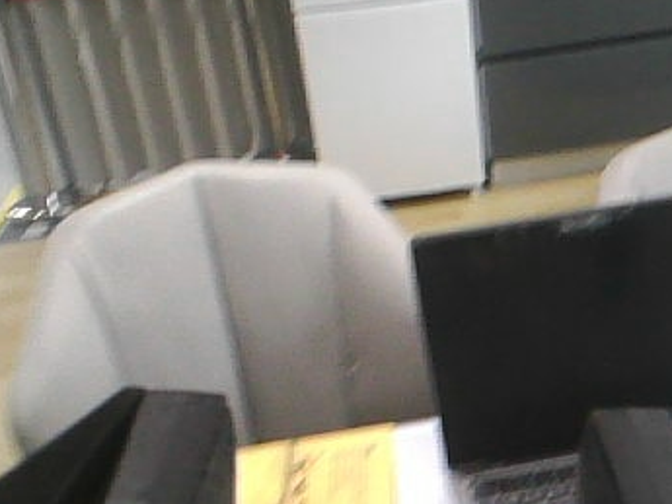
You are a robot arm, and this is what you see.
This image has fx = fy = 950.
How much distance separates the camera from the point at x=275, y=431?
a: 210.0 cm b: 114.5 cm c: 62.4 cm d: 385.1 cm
b
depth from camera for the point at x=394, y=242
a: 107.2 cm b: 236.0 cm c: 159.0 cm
a
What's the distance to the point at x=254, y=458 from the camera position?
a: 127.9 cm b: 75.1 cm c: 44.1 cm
b
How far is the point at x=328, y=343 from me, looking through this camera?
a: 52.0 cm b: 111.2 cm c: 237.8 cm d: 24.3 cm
b
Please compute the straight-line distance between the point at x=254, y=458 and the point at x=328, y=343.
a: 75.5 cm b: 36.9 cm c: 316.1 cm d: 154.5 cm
b
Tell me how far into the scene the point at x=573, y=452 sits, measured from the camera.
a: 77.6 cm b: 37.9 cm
a
